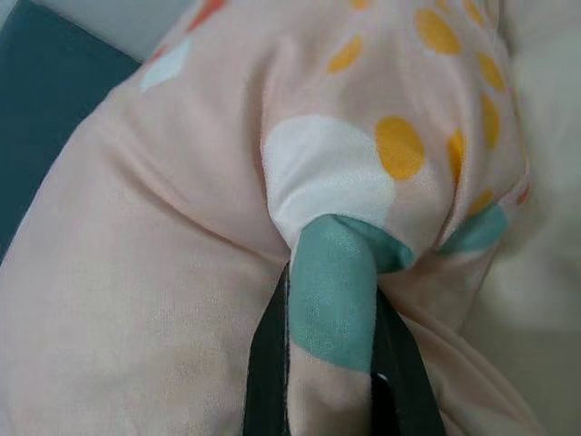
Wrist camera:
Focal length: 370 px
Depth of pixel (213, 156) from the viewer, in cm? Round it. Roughly 11 centimetres from the viewpoint.
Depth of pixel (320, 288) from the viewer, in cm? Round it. Roughly 7 centimetres from the viewpoint.
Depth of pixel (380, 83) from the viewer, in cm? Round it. Roughly 9 centimetres from the viewpoint.
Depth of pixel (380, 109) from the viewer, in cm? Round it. Roughly 9 centimetres from the viewpoint.
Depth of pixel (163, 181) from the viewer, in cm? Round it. Roughly 11 centimetres from the viewpoint.
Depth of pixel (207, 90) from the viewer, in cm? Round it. Roughly 11 centimetres from the viewpoint.
